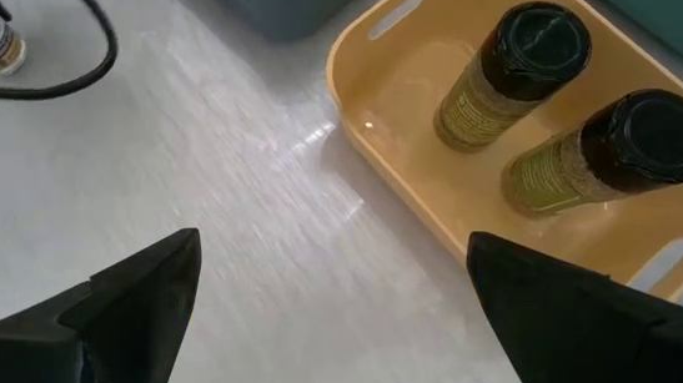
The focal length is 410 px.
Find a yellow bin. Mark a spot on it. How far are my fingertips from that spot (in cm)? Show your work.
Where the fingertips would meet: at (335, 245), depth ≈ 10.9 cm
Yellow bin: at (402, 51), depth ≈ 28.4 cm
Forward = object depth − fingertip depth = 28.4 − 10.9 = 17.5 cm
Right of the fingertips ≈ 6.4 cm
Down from the fingertips ≈ -10.6 cm
Total distance = √(forward² + right² + down²) = √(17.5² + 6.4² + (-10.6)²) = 21.4 cm
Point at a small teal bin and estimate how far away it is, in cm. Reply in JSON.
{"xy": [286, 8], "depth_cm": 25.4}
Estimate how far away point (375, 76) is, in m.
0.28
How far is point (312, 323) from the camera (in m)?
0.26
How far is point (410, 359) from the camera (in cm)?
25.6
